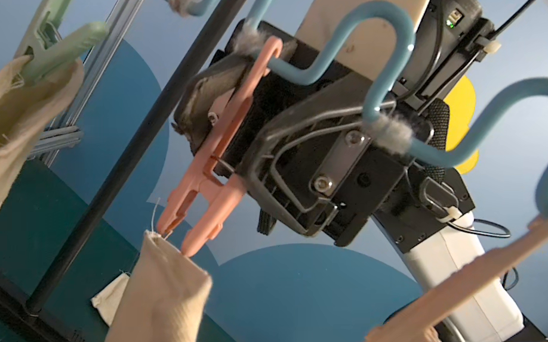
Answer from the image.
(1) distance camera the spot at column 255, row 174
A rough figure will do.
Solution: 15 centimeters
(2) Using depth, how far is the spot at column 63, row 333 from the spot at column 526, row 62? A rough figure will do.
Solution: 83 centimeters
(3) Is it the spot at column 514, row 147 or the spot at column 336, row 174 that's closer to the camera?
Solution: the spot at column 336, row 174
